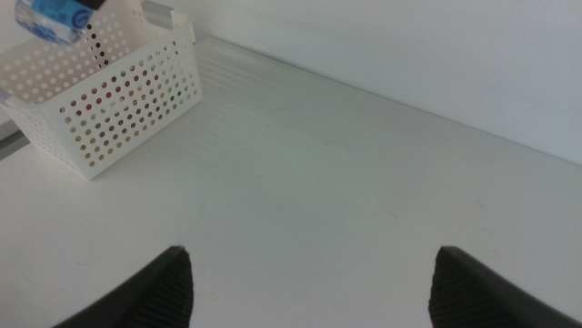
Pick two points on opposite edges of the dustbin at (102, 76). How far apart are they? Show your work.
Real size ~ 28.4 cm
Endpoints: (23, 132), (186, 17)
Size in pixels = sqrt((186 - 23)**2 + (132 - 17)**2) = 199 px
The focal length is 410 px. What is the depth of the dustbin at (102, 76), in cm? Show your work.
Distance = focal length * real size / size in pixels = 410 * 28.4 / 199 = 58.5 cm
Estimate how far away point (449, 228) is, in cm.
49.2
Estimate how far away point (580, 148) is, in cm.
53.8
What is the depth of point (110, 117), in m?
0.566
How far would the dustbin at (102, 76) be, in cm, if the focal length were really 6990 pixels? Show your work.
Distance = focal length * real size / size in pixels = 6990 * 28.4 / 199 = 997.6 cm
